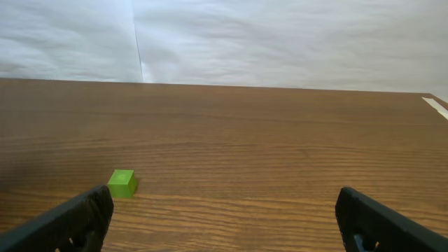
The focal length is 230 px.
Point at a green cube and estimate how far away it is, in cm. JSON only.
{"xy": [121, 183], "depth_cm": 29.5}
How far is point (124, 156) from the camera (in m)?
0.38
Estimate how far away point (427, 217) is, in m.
0.29
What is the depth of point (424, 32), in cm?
53.7
